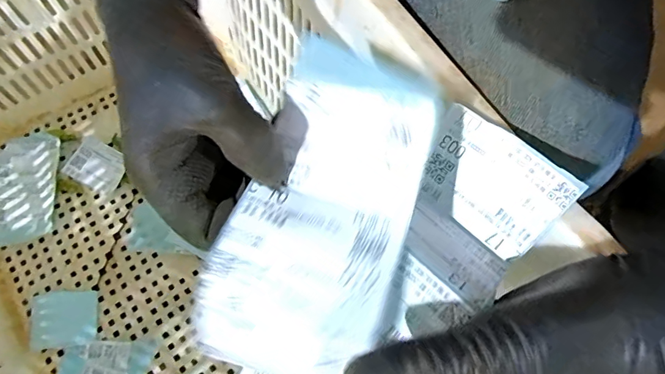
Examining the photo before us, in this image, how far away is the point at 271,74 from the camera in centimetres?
47.6

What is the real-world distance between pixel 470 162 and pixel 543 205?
0.130ft

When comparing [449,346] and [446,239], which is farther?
[446,239]

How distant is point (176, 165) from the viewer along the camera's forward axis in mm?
194

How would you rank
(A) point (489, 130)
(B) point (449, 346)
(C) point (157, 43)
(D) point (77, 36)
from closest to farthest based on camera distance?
(B) point (449, 346) < (C) point (157, 43) < (A) point (489, 130) < (D) point (77, 36)

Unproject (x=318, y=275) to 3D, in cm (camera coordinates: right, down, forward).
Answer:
(-0.6, 3.6, 18.2)

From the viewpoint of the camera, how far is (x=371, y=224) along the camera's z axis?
0.192m

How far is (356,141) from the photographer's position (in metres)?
0.201

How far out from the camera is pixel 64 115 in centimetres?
55.5

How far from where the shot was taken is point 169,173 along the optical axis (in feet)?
0.629

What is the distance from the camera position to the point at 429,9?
25.9cm

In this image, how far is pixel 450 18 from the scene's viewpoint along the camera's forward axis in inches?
9.90

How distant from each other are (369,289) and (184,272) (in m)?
0.357

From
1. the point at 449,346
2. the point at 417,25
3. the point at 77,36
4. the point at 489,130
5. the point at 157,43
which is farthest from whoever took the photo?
the point at 77,36

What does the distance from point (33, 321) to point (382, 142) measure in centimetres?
45.0

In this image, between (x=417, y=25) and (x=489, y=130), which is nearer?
(x=489, y=130)

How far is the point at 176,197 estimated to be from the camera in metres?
0.193

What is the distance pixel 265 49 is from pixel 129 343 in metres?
0.328

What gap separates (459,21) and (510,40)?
3.1 centimetres

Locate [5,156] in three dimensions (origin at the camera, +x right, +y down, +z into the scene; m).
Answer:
(-0.379, -0.036, 0.520)

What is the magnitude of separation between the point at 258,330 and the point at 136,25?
0.135 m

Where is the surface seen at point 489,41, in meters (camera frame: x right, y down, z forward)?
(0.083, -0.077, 0.237)

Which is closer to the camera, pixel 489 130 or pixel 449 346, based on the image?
pixel 449 346
